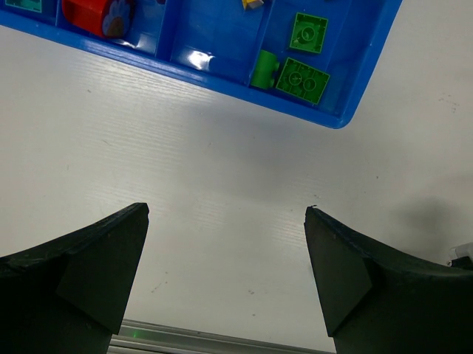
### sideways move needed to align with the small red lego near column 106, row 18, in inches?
Left: 4.0 inches.

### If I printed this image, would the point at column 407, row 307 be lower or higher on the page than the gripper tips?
Lower.

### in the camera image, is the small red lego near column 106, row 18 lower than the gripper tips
No.

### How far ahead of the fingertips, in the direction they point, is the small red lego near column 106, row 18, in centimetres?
About 16.8 centimetres.

